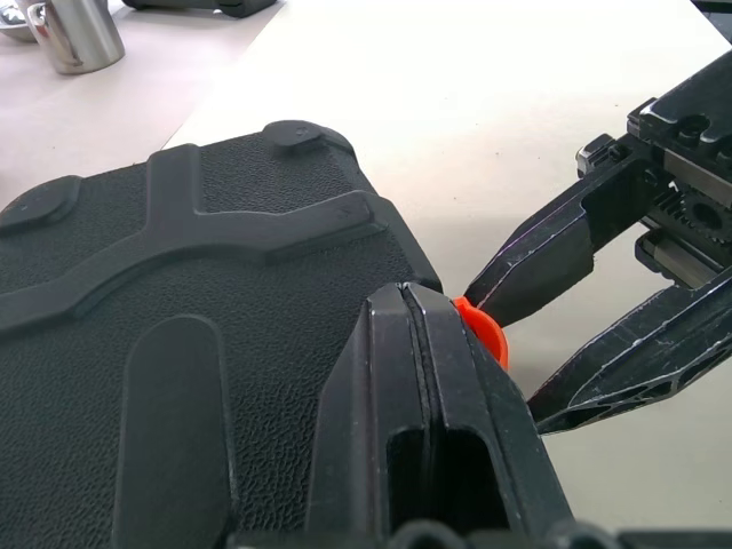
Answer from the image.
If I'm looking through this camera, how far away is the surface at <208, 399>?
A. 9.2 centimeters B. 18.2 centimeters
A
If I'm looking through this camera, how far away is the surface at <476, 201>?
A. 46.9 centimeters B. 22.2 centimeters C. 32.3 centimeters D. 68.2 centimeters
B
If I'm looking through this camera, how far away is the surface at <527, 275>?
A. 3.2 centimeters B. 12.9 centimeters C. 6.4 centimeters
B
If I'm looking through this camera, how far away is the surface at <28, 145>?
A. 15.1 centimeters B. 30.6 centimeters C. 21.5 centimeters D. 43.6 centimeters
B
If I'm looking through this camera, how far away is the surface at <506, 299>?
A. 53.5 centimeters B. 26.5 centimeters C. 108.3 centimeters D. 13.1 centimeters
D
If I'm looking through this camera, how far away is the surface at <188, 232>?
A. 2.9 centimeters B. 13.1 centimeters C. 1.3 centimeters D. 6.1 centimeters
B
